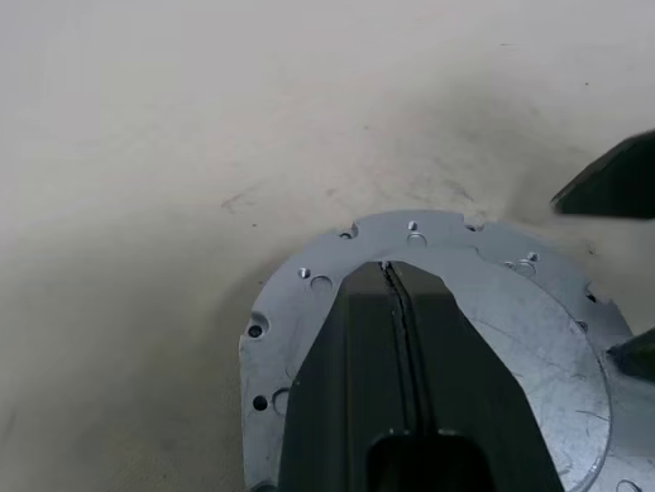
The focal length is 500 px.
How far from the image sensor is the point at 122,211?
0.536 feet

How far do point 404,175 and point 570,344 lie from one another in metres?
0.099

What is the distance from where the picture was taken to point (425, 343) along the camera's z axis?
0.213ft

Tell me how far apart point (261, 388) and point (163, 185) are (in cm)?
9.9

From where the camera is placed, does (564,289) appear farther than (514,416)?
Yes

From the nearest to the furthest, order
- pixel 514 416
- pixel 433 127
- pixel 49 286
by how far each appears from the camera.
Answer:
pixel 514 416
pixel 49 286
pixel 433 127

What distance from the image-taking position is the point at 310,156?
18.7 centimetres

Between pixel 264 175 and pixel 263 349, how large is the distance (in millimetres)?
89

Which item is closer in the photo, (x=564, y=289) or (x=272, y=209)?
(x=564, y=289)

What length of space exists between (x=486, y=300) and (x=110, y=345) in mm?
97

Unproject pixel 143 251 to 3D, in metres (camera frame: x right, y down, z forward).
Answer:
(-0.057, 0.002, 0.155)

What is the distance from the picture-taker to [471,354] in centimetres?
6.4

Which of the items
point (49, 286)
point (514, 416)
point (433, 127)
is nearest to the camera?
point (514, 416)

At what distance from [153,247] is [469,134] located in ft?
0.444

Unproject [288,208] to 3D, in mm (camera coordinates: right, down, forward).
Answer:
(-13, -13, 171)

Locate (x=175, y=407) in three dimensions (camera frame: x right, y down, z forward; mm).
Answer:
(-38, 40, 123)

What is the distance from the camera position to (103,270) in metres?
0.148

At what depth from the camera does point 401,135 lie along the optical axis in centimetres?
20.2

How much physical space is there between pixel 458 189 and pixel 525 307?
0.086 meters

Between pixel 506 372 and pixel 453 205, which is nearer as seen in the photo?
pixel 506 372

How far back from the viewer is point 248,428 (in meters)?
0.093

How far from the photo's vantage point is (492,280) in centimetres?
11.4

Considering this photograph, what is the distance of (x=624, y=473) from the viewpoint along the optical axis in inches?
3.56
